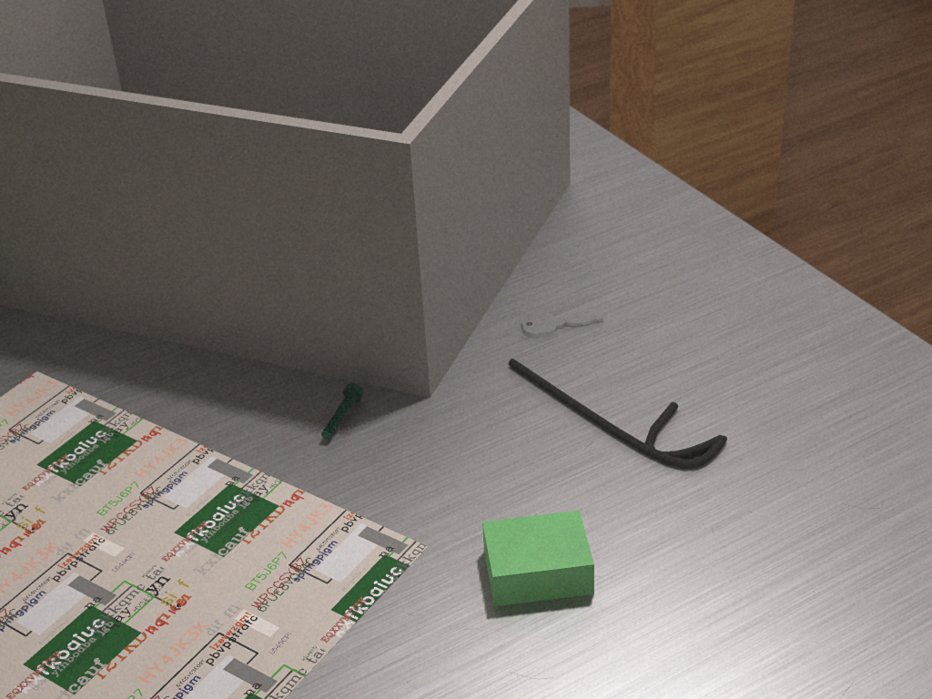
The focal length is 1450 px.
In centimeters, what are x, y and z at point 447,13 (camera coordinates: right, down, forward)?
(-1.3, -23.1, 99.4)

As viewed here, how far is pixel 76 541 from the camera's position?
773mm

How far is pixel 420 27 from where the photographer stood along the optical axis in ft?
3.31

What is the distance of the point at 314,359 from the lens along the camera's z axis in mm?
876

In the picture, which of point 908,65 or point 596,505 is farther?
point 908,65

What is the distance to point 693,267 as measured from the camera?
0.95 meters

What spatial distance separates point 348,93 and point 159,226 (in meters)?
0.25

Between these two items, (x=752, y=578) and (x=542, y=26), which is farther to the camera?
(x=542, y=26)

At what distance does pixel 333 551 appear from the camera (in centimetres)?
75.8

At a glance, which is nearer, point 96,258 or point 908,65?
point 96,258

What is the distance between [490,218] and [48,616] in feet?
1.16

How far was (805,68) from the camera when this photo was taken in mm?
3090

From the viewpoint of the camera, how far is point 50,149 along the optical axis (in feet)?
2.81

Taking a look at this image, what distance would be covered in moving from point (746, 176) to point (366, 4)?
5.411 ft

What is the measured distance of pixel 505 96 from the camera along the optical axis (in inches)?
34.70

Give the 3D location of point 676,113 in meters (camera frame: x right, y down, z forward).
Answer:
(0.349, -0.391, 2.393)

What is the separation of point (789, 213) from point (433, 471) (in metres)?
1.95
